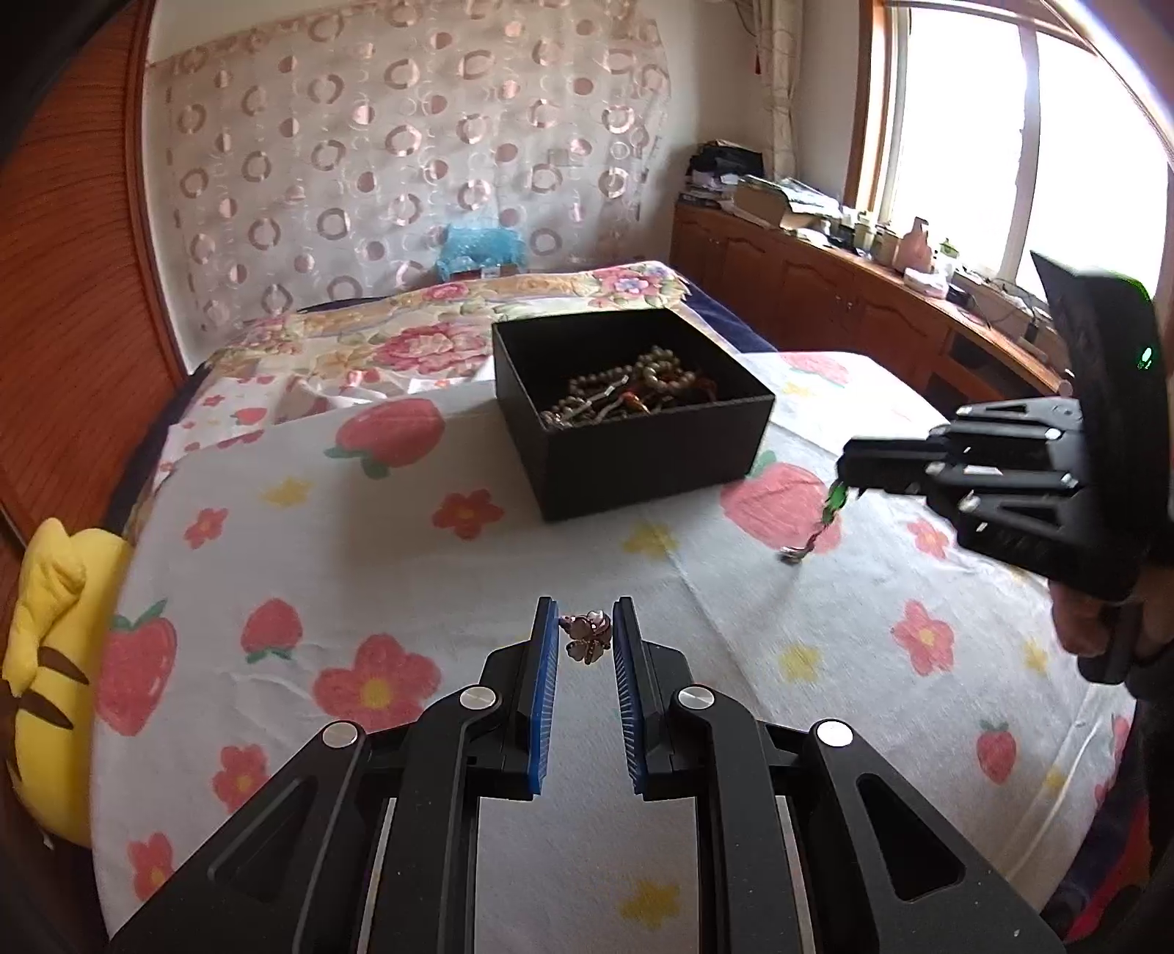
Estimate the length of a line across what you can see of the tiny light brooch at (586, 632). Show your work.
True span ≈ 1.5 cm
Edges: (584, 615), (592, 663)
Apparent span = √((592 − 584)² + (663 − 615)²) = 49 px
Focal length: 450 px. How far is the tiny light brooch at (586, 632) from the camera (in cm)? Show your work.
Depth = focal length × true span ÷ apparent span = 450 × 1.5 ÷ 49 = 13.8 cm
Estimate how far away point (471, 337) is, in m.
1.026
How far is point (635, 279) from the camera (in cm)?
131.1
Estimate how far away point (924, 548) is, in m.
0.224
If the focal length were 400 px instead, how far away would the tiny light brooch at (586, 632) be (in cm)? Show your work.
Depth = focal length × true span ÷ apparent span = 400 × 1.5 ÷ 49 = 12.2 cm
